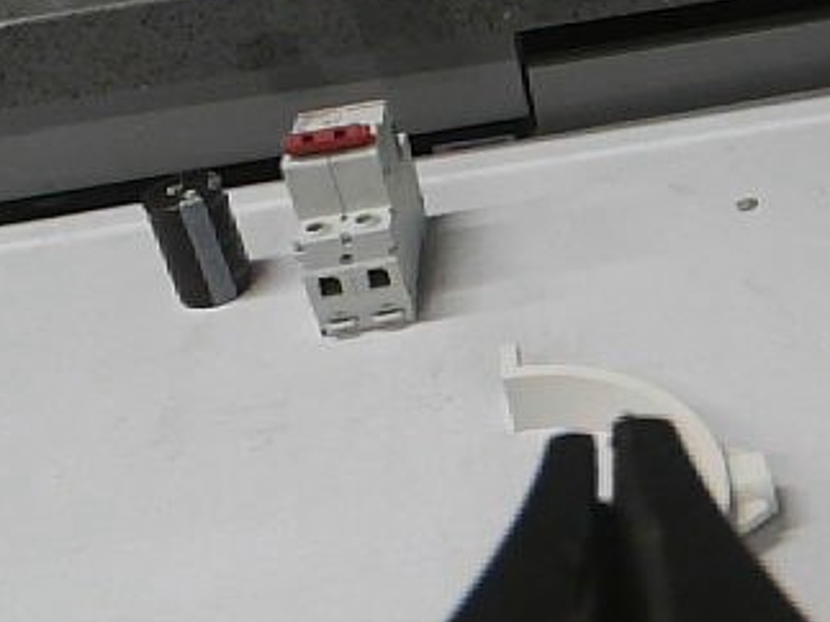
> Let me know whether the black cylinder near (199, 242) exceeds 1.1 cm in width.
yes
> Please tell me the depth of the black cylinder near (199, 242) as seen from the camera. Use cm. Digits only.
48.2
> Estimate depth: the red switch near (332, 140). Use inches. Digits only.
17.7
